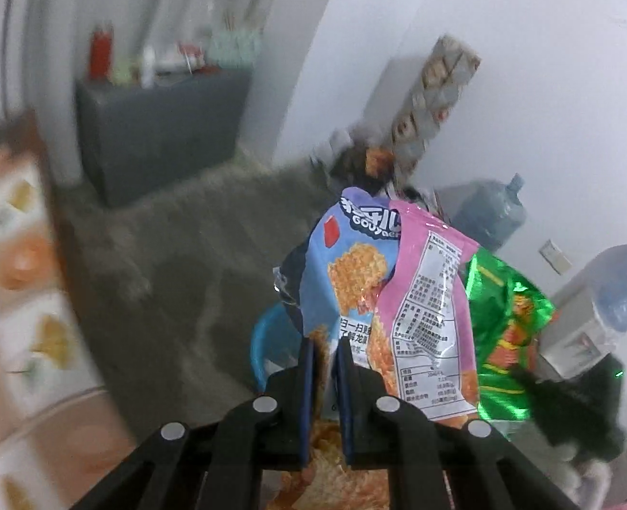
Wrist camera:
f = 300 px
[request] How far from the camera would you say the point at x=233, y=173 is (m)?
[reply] About 1.107 m.
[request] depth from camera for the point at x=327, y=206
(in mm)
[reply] About 1156 mm.
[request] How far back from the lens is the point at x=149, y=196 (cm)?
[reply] About 89.0 cm.
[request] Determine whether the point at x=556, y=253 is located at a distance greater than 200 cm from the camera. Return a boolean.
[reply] False
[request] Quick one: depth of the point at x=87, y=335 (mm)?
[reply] About 542 mm.
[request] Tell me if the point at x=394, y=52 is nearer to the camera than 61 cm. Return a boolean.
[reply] False
